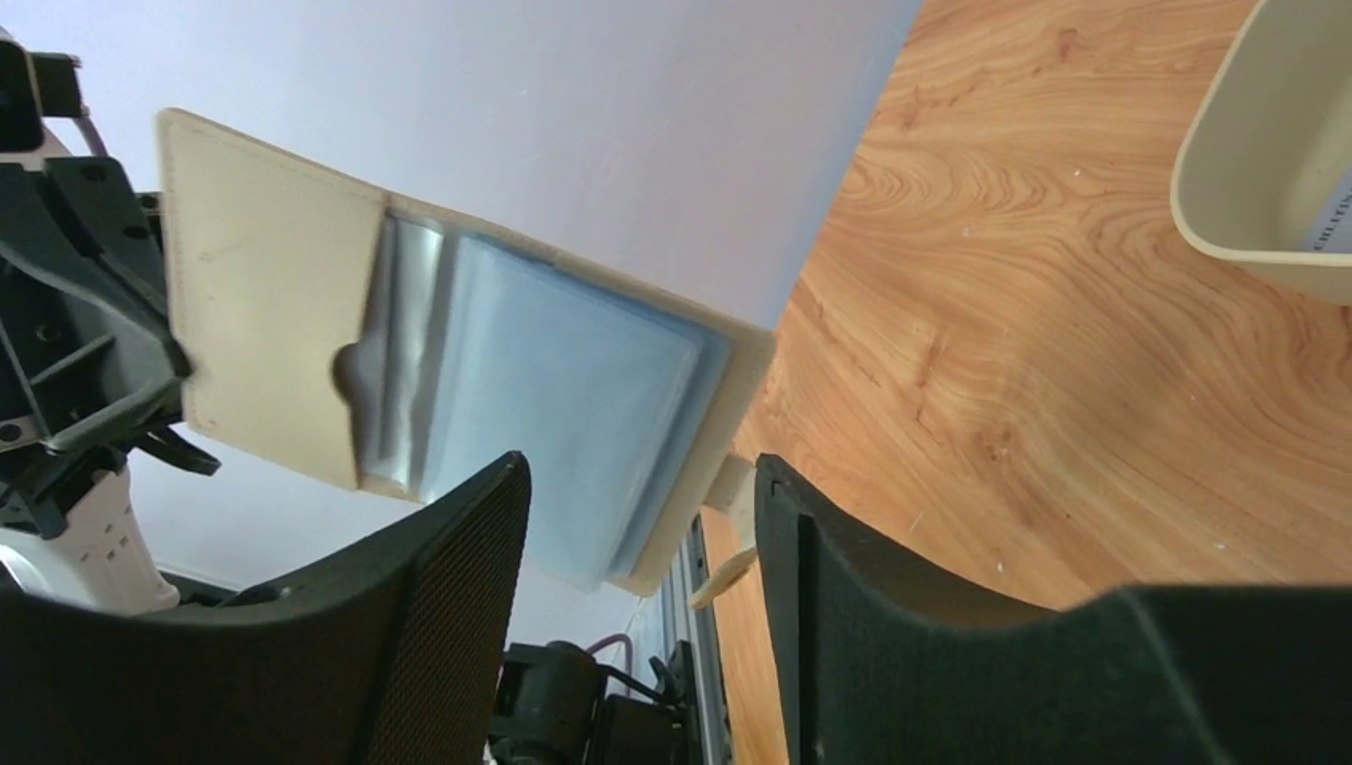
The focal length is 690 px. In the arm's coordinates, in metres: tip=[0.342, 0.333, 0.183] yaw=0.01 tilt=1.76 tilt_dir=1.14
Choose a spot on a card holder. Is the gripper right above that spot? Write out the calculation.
Card holder: at (405, 341)
Spot straight below the gripper: (1238, 705)
Gap right in the picture ≈ -0.015 m
Gap up in the picture ≈ 0.043 m
Picture right, in the arm's axes = (cos(yaw), sin(yaw)) = (cos(0.01), sin(0.01)) = (1.000, 0.010)
Picture up, in the arm's axes = (-sin(yaw), cos(yaw)) = (-0.010, 1.000)
Move = gap right · picture right + gap up · picture up = -0.015 · (1.000, 0.010) + 0.043 · (-0.010, 1.000) = (-0.015, 0.043) m
Target = tip + move = (0.342, 0.333) + (-0.015, 0.043) = (0.327, 0.376) m
Distance to move = √((-0.015)² + 0.043²) = 0.046 m
Lined up (within 0.02 m)? 0.046 ≥ 0.02, so no
